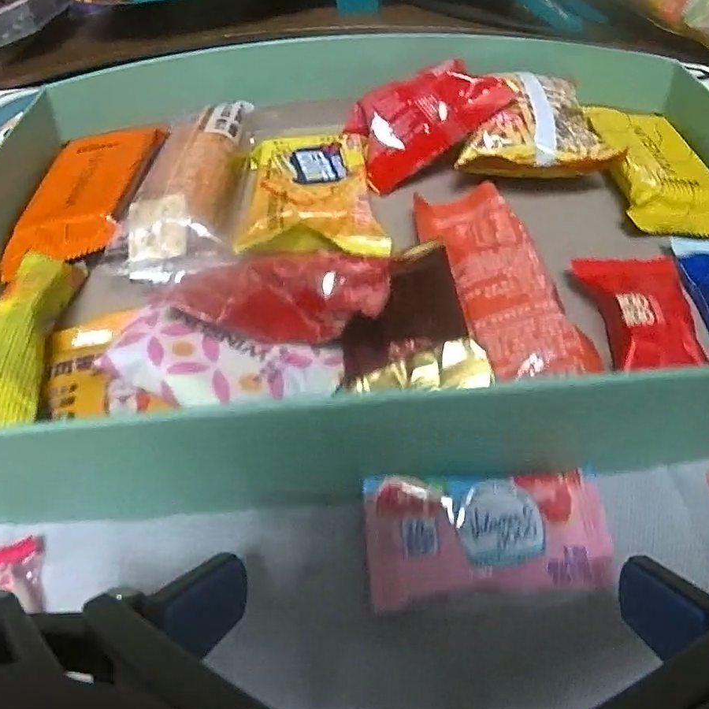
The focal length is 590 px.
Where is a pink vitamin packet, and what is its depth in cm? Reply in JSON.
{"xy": [535, 536], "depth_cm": 17.4}
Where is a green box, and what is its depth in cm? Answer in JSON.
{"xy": [264, 454], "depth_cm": 15.4}
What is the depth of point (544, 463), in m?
0.184
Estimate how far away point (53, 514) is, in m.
0.166
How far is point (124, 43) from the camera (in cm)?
37.7
